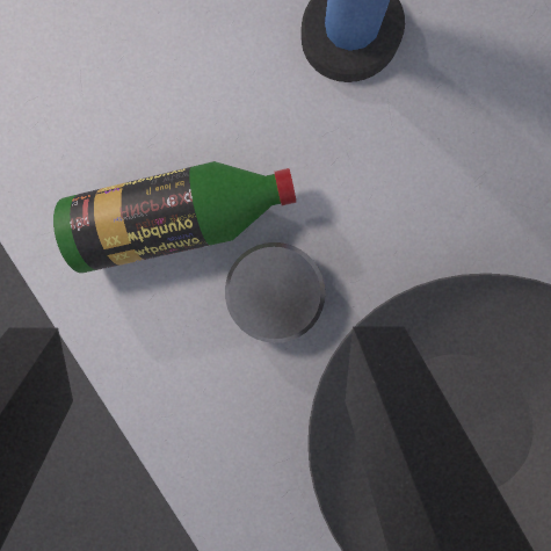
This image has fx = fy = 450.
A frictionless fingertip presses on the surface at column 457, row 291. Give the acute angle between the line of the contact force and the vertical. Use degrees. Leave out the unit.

48

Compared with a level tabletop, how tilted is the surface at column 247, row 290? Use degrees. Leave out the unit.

0

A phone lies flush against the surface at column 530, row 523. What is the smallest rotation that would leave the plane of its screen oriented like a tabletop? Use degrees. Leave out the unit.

32

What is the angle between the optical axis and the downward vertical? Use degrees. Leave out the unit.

3

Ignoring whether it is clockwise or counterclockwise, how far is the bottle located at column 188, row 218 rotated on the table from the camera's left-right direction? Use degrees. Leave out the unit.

12

